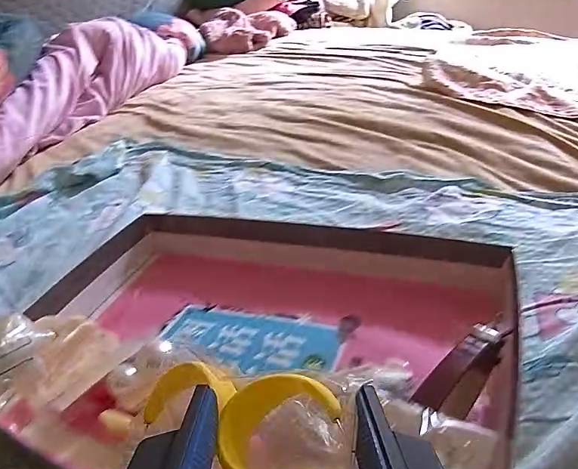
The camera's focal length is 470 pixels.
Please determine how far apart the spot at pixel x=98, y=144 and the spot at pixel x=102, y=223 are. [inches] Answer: about 14.9 in
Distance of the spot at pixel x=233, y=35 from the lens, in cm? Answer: about 147.9 cm
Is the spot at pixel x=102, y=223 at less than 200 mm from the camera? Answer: no
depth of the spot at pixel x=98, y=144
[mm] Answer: about 802 mm
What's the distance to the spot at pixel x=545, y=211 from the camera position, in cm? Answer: about 37.8 cm
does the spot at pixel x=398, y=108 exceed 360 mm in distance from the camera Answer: yes
